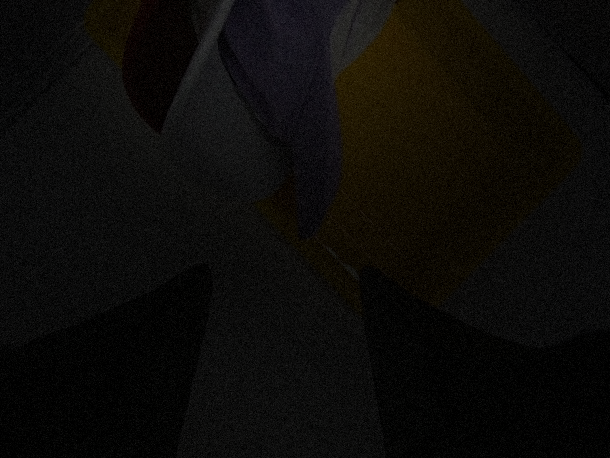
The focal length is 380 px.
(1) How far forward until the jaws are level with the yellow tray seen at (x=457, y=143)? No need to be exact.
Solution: 23 cm
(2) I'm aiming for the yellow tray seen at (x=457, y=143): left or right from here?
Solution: right
